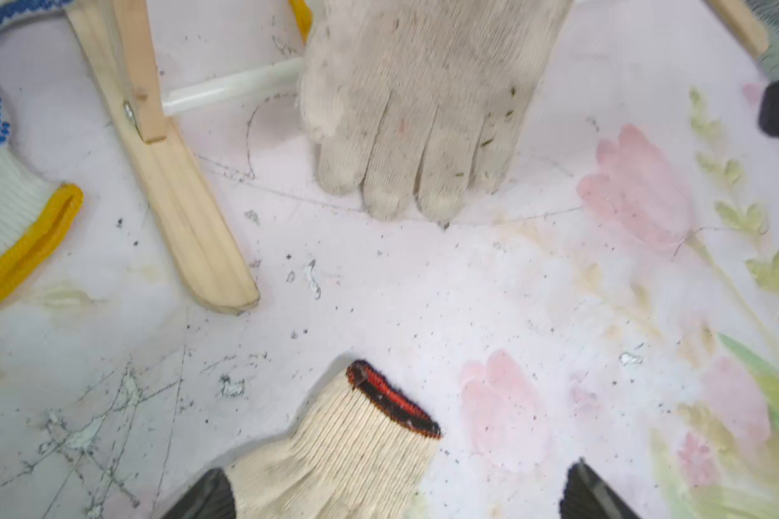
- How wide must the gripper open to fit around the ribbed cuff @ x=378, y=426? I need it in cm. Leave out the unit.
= 6.6
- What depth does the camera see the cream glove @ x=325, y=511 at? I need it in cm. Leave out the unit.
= 20.9
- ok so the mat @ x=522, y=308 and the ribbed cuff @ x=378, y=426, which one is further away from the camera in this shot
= mat
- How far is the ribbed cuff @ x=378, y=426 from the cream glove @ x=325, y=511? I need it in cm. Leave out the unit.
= 4.5
